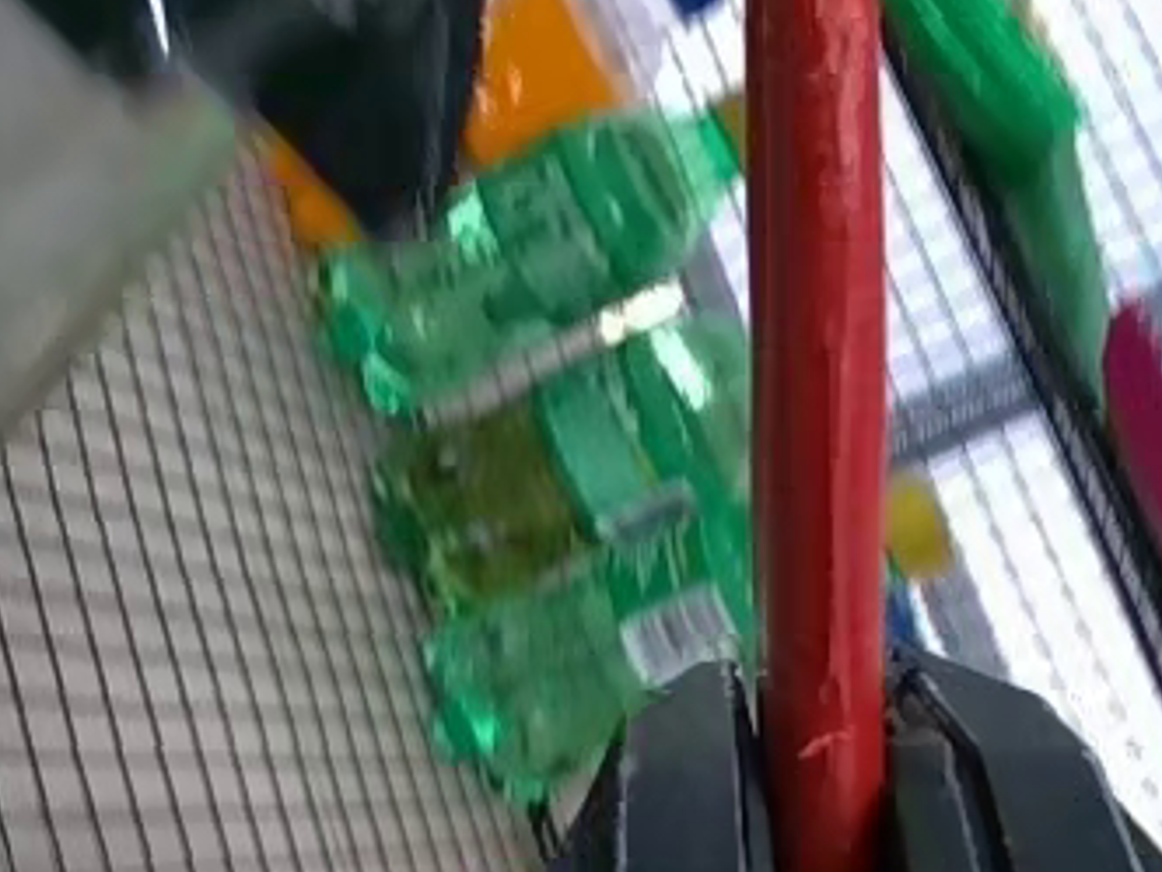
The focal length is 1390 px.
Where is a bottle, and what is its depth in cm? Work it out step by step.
Location: (600, 211)
Edge pixels: (506, 167), (583, 317)
Size in the image = √((583 − 506)² + (317 − 167)²) = 169 px
Real size ≈ 5.5 cm
Distance from the camera = focal length × real size / size in the image = 1390 × 5.5 / 169 = 45.2 cm
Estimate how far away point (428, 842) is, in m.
0.413
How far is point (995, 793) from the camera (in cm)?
7.4
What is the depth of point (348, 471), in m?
0.465
